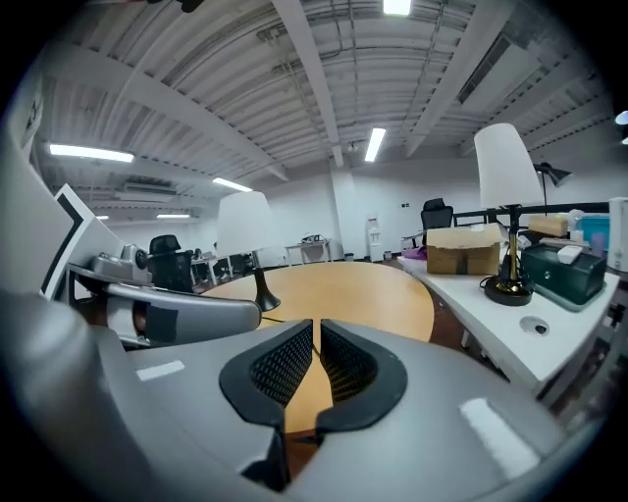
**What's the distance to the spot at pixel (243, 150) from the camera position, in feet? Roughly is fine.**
around 8 feet

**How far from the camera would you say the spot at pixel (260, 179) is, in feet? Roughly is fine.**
around 14 feet

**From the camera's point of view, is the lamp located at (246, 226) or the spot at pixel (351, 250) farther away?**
the spot at pixel (351, 250)

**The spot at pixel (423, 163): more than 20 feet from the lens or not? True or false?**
false

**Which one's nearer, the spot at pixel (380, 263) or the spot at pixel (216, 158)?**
the spot at pixel (216, 158)

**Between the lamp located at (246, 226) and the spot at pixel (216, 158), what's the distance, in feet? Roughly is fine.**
around 12 feet

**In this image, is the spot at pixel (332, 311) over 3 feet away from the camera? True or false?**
false

